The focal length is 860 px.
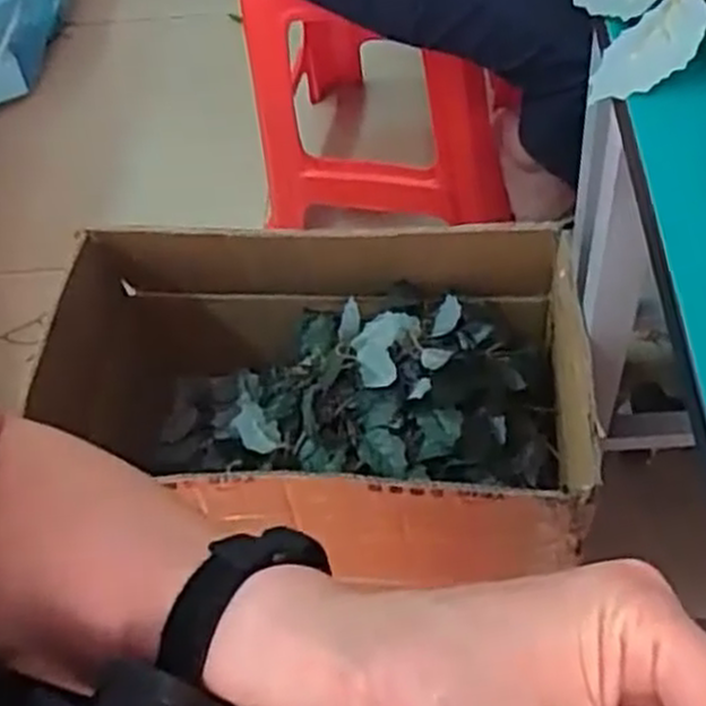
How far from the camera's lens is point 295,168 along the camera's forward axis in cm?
117.8

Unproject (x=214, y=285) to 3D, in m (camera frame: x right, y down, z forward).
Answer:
(-0.156, -0.084, 1.012)

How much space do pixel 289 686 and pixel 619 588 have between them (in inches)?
3.55

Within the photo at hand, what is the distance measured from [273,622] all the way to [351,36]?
1.263 m

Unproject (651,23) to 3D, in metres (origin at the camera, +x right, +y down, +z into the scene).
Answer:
(0.136, -0.150, 0.364)

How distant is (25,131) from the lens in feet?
5.071

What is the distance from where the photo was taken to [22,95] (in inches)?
61.85

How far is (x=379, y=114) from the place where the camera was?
1674 mm

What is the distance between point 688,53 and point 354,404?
1.895 feet

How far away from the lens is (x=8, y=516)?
31.8cm

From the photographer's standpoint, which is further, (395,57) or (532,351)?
(395,57)

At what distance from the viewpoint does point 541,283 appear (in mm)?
921

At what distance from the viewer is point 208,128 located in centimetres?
154.3

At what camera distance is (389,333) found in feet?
2.856

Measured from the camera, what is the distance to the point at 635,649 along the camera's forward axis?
0.200m

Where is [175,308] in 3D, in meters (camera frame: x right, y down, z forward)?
(-0.218, -0.063, 1.109)

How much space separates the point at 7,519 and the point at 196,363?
88.6cm

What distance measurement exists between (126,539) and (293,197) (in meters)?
0.962

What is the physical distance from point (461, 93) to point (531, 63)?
1.130 ft
